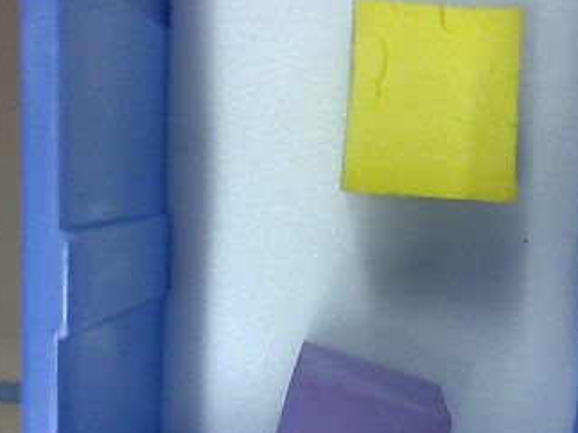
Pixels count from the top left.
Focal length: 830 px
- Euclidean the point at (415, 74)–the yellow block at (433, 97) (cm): 0.9
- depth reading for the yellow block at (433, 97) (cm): 27.1
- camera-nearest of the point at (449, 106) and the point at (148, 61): point at (449, 106)
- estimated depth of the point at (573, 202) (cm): 32.7
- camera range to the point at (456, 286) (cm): 33.1
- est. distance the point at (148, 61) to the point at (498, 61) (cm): 12.8
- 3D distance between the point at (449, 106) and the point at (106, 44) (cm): 11.1
